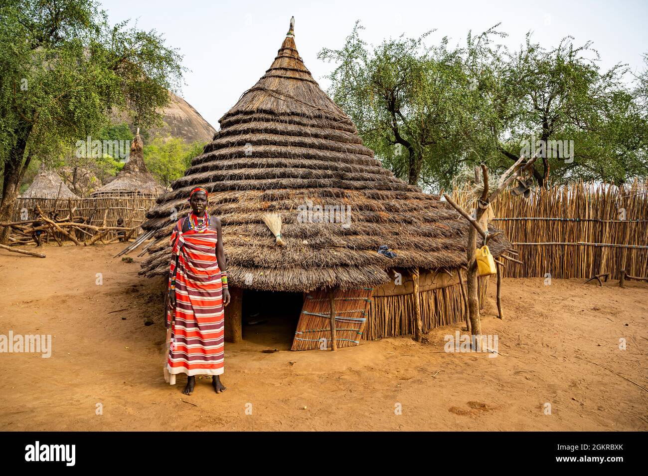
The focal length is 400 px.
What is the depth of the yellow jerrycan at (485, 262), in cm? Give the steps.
Opposite edges: (483, 245), (488, 275)
Real size ≈ 38.0 cm
Size in the image = √((488 − 483)² + (275 − 245)²) = 30 px
Depth = focal length × real size / size in the image = 400 × 38.0 / 30 = 506.7 cm
